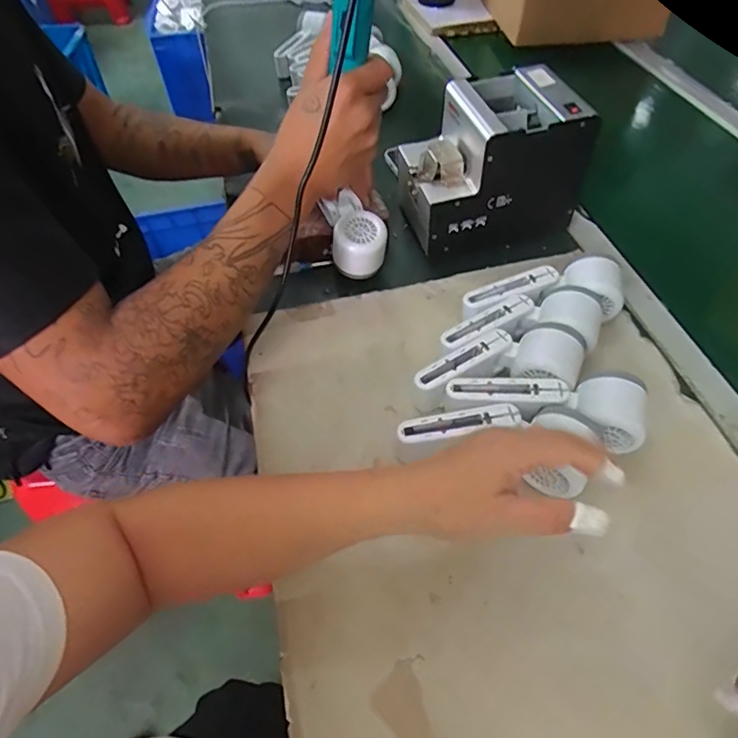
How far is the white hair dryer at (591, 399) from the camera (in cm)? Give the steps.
Edge pixels: (455, 379), (644, 442)
Physical span ≈ 17.5 cm
Span in pixels = sqrt((644 - 455)^2 + (442 - 379)^2) = 199 px
Focal length ≈ 520 px
Distance from the camera = focal length * physical span / span in pixels = 520 * 17.5 / 199 = 45.7 cm
